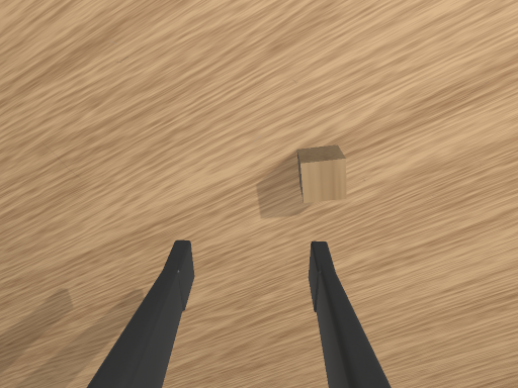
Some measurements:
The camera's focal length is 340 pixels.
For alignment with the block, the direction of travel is right.
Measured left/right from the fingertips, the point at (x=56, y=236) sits 17.1 centimetres left.
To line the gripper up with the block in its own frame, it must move 0.4 centimetres up.
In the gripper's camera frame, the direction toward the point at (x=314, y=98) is up.
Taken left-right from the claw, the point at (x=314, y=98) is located 3.9 centimetres right.
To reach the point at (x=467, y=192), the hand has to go right.
